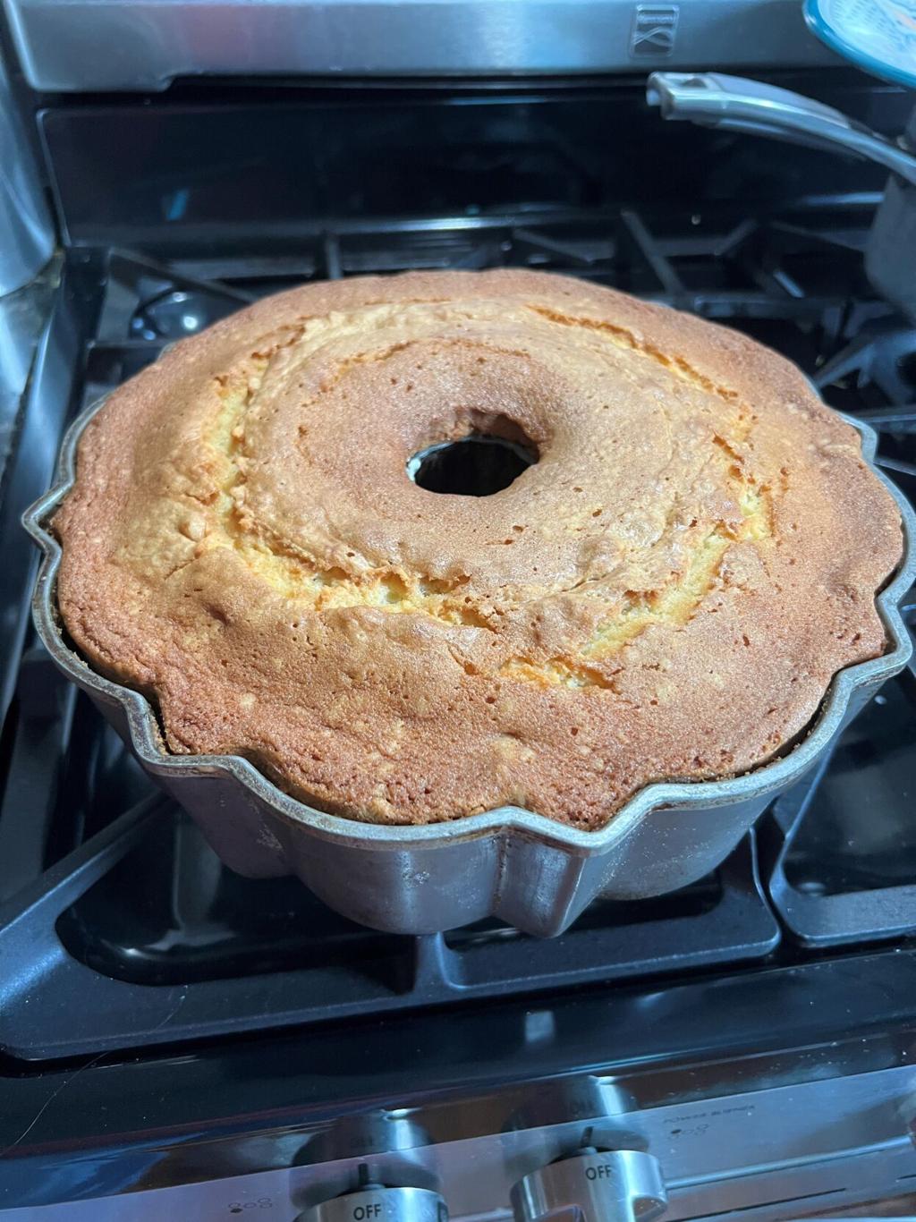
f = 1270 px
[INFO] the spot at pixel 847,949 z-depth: 14.3 inches
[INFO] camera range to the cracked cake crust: 14.0 inches
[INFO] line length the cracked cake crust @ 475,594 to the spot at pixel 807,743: 3.8 inches
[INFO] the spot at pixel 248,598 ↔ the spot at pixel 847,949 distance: 7.8 inches
